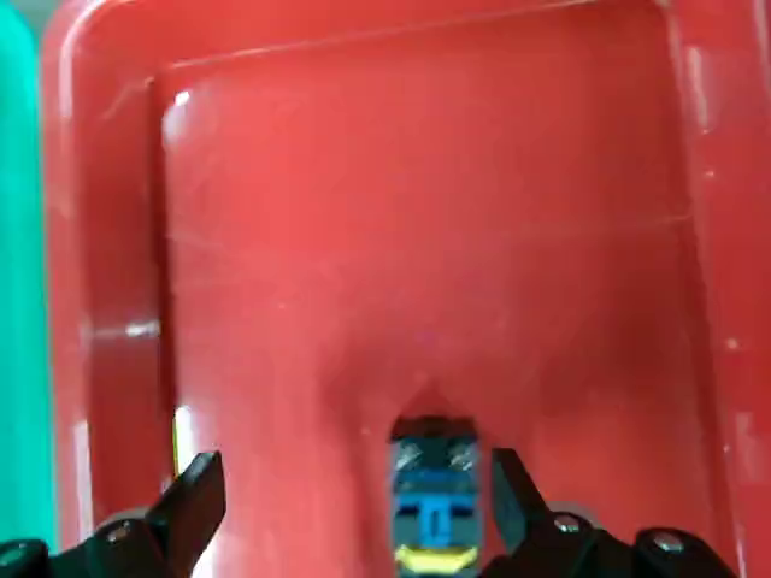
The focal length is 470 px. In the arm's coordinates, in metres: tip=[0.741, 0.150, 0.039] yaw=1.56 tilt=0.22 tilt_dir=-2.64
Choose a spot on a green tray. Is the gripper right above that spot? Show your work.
Green tray: at (28, 494)
Going straight down, the gripper lands at: (372, 435)
Offset right in the image ~ -0.128 m
Offset up in the image ~ -0.018 m
Image right, in the arm's axes = (cos(yaw), sin(yaw)) = (cos(1.56), sin(1.56)) = (0.011, 1.000)
Image up, in the arm's axes = (-sin(yaw), cos(yaw)) = (-1.000, 0.011)
Move = offset right * image right + offset up * image up = -0.128 * (0.011, 1.000) + (-0.018) * (-1.000, 0.011) = (0.017, -0.128) m
Goal = tip + move = (0.741, 0.150) + (0.017, -0.128) = (0.758, 0.022) m
Distance to move = sqrt(0.017**2 + (-0.128)**2) = 0.129 m
Lined up (within 0.02 m)? 0.129 >= 0.02, so no
